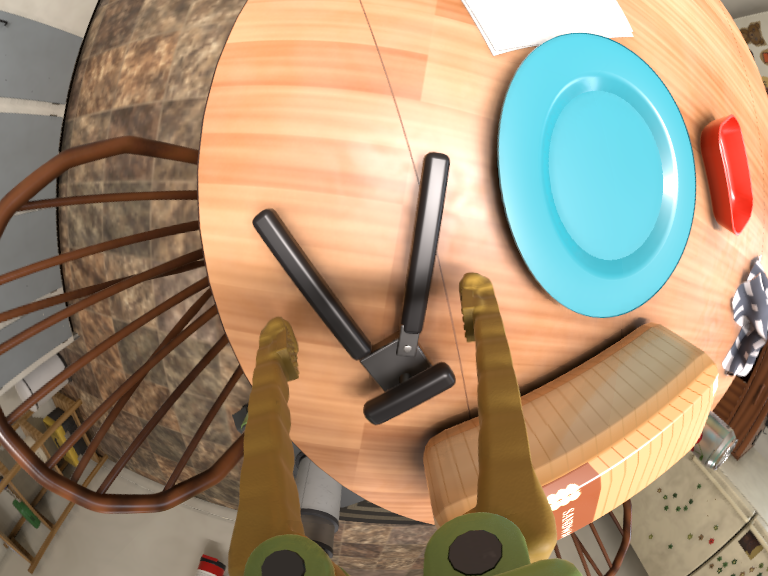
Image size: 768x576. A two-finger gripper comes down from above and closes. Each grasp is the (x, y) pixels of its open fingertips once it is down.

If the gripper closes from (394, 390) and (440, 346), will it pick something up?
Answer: No

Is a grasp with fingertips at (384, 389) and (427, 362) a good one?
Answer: No

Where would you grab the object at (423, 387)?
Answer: [[361, 400], [452, 348]]

